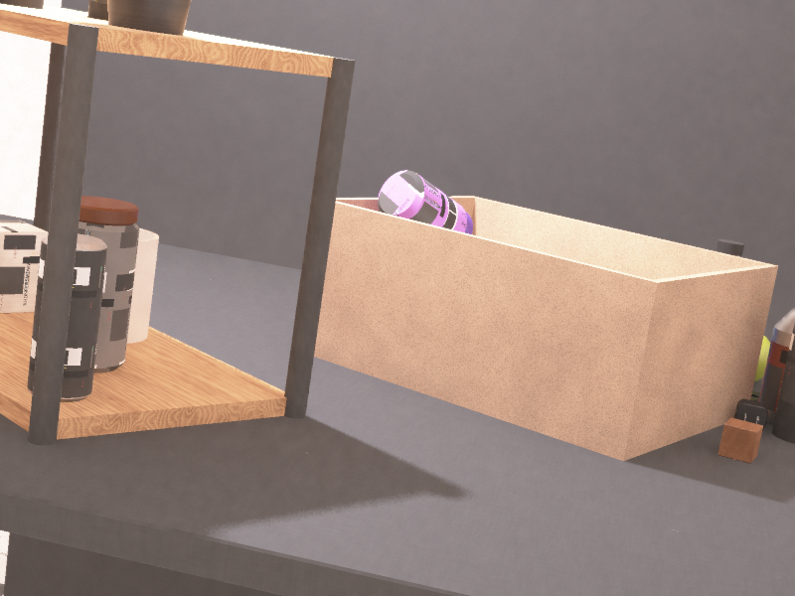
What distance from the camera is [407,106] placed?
2051 millimetres

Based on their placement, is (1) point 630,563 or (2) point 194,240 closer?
(1) point 630,563

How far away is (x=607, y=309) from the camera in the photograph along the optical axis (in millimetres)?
1243

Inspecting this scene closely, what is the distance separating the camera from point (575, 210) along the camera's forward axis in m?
2.024

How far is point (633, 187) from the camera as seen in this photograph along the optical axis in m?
2.001

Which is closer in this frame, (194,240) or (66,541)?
(66,541)

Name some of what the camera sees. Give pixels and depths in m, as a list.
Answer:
- jar (421, 203): 1.448 m

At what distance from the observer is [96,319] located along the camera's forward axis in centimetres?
111.2

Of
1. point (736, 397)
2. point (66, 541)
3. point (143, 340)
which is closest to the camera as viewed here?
point (66, 541)

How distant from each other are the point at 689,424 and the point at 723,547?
1.017 feet

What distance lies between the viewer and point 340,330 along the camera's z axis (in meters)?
1.433

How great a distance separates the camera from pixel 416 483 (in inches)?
43.15

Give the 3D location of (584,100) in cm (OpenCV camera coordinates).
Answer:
(27.8, -29.3, 199.5)

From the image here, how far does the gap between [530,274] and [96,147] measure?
3.580ft

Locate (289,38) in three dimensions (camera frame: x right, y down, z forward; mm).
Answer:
(-166, -401, 2072)

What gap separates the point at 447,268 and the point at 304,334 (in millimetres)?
202

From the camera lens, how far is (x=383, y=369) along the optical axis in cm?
140.2

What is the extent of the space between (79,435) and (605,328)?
48.5 cm
